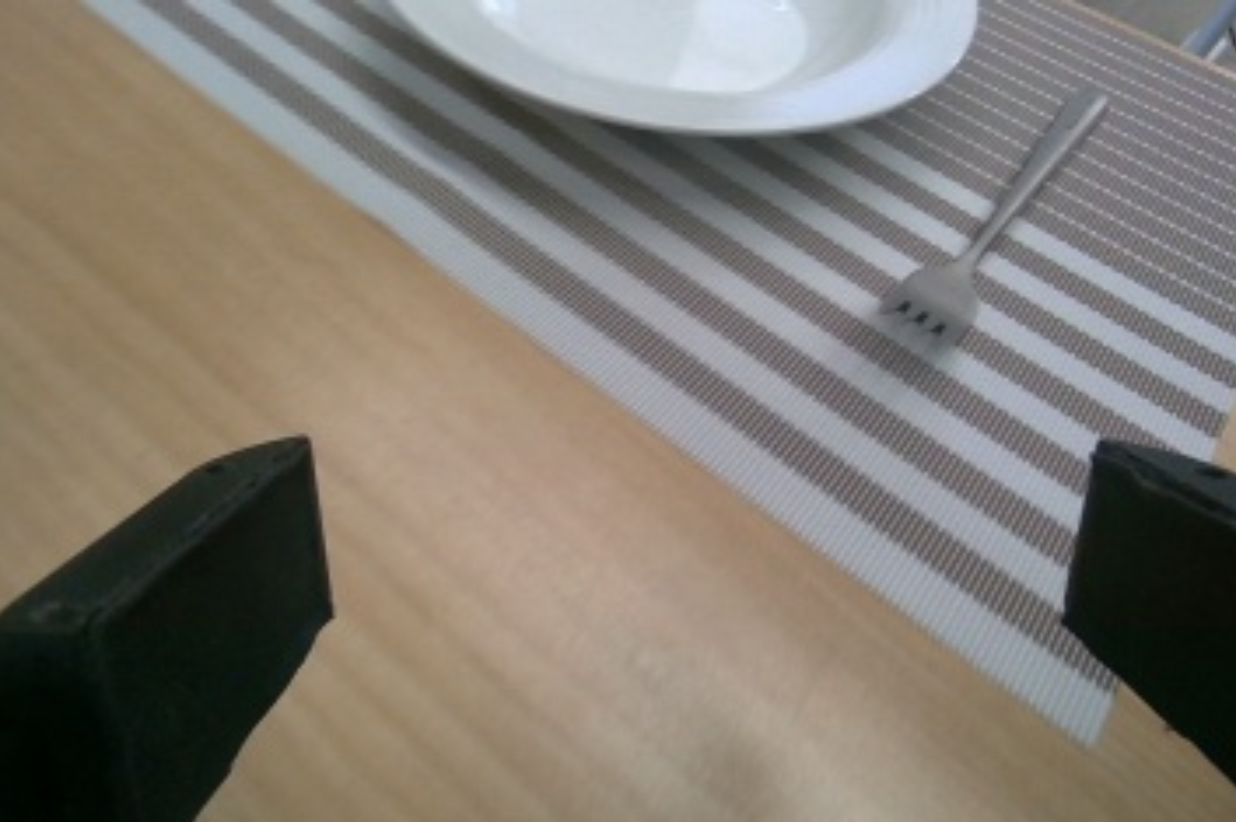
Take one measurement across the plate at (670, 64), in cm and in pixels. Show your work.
Physical size ≈ 14.9 cm
Opposite edges: (467, 68), (954, 68)
Size in pixels = 954 - 467 = 487 px
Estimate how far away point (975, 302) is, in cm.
22.0
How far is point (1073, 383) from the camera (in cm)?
21.9
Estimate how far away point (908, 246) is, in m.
0.242
